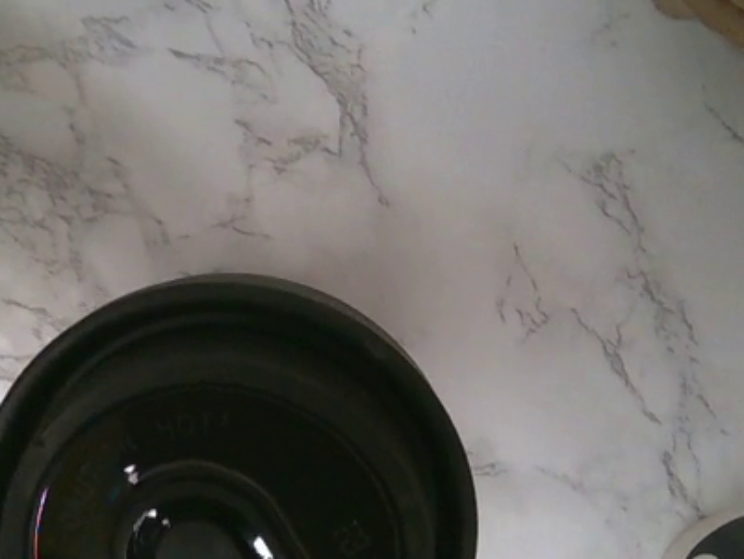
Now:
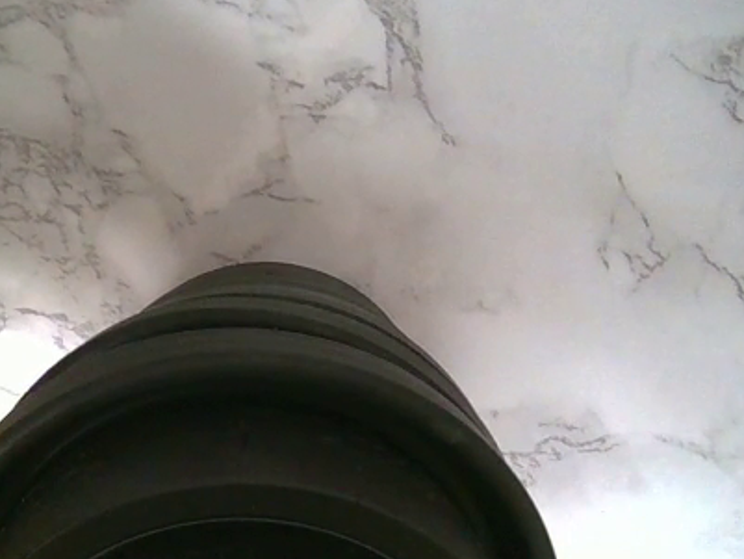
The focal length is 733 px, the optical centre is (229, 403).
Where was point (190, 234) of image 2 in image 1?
[163, 253]
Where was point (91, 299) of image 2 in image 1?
[70, 299]
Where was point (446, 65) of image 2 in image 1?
[385, 142]
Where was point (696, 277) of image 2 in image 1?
[572, 336]
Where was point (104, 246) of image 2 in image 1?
[88, 254]
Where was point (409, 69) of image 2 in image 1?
[356, 141]
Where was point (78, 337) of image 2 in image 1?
[54, 330]
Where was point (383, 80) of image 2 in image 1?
[335, 147]
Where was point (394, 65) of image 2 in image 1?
[345, 137]
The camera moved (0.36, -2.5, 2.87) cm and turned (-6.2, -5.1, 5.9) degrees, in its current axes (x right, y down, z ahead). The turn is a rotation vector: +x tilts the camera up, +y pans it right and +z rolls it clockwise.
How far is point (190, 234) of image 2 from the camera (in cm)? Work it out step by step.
In image 1: (163, 253)
Lens distortion: small
With the camera's turn undone = (163, 253) rotated by (6.2, 5.1, -5.9) degrees = (208, 174)
Shift in y = 174 - 234 = -60 px
Pixels from centre = 174 - 403 = -229 px
Depth = (focal length × move down - pixels from centre × move ahead) / shift = (733 × (-2.5) - (-229) × 2.87) / (-60) = (-1832.5 - (-657.23)) / (-60) = -1175.27 / (-60) = 19.6 cm
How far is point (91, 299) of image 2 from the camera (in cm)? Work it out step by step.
In image 1: (70, 299)
Lens distortion: small
With the camera's turn undone = (70, 299) rotated by (6.2, 5.1, -5.9) degrees = (121, 233)
Shift in y = 233 - 299 = -66 px
Pixels from centre = 233 - 403 = -170 px
Depth = (focal length × move down - pixels from centre × move ahead) / shift = (733 × (-2.5) - (-170) × 2.87) / (-66) = (-1832.5 - (-487.9)) / (-66) = -1344.6 / (-66) = 20.4 cm
